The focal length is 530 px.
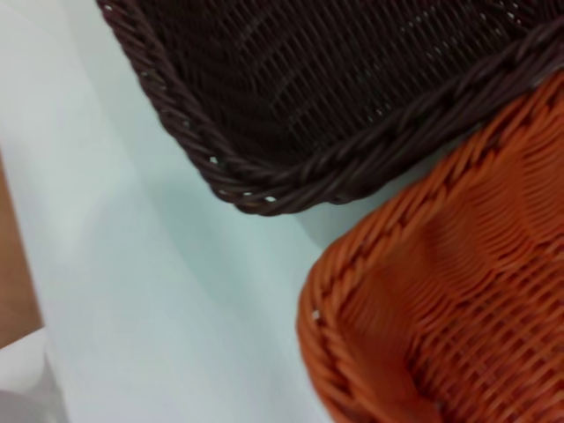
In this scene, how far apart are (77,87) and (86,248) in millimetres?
108

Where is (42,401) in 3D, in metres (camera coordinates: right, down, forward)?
(-0.123, 0.095, 0.271)

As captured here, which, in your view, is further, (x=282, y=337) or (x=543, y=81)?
(x=282, y=337)

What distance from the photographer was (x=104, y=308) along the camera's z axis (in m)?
0.28

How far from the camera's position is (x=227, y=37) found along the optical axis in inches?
12.47

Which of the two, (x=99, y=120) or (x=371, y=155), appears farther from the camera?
(x=99, y=120)

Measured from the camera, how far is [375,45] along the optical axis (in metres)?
0.30

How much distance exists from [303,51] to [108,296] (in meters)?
0.17

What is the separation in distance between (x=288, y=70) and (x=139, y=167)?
0.335 feet

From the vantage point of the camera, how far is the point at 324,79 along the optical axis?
0.976ft

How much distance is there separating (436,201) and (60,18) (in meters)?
0.30

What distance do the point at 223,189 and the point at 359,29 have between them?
0.522ft

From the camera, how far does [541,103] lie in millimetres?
185

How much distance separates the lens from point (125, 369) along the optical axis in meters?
0.27

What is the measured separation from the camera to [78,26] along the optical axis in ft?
1.16

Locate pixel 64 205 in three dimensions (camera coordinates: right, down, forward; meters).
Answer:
(-0.128, -0.004, 0.308)

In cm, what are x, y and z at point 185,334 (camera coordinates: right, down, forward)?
(-5.2, 6.2, 27.2)

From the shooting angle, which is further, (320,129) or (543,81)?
(320,129)

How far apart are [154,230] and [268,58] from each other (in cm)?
11.7

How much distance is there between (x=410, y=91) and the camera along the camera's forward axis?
28.6cm

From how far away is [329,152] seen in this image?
185 mm
